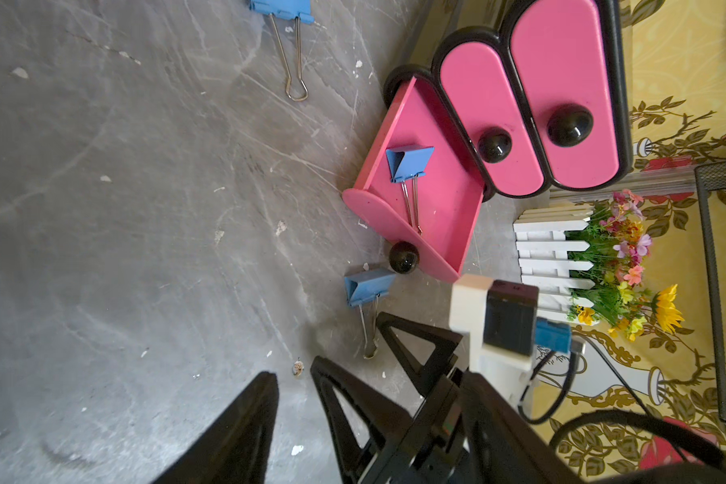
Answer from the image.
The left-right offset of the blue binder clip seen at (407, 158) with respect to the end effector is 0.04 m to the right.
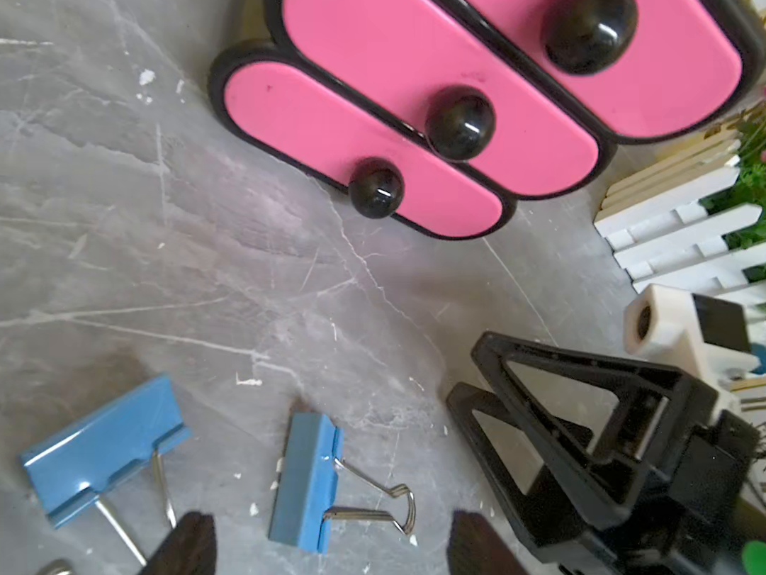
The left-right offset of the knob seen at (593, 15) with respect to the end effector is 0.09 m to the right.
